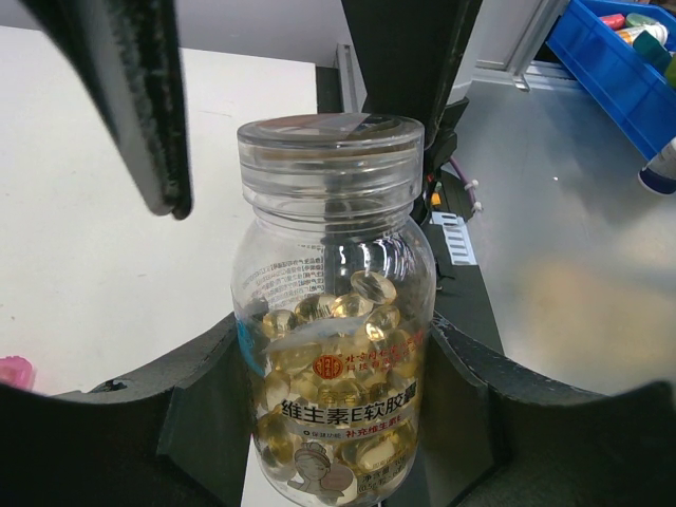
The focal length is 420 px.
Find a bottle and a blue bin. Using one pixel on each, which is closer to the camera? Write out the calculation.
Bottle: pixel (334, 285), depth ≈ 8.8 cm
Blue bin: pixel (632, 92), depth ≈ 60.2 cm
Depths: 8.8 < 60.2
Closer to the camera: bottle
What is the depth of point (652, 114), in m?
0.579
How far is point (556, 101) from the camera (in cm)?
66.1
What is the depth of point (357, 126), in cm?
9.1
